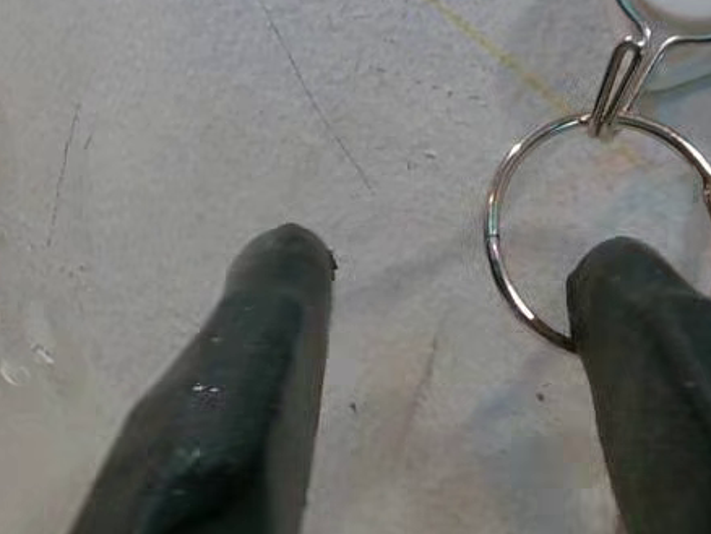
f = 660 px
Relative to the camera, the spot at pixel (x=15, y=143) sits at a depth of 268 mm.
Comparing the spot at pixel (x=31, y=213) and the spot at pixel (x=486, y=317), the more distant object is the spot at pixel (x=31, y=213).
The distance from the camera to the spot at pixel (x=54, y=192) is 256 mm.
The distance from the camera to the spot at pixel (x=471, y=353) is 153 mm.
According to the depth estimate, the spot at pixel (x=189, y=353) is 72 mm from the camera.
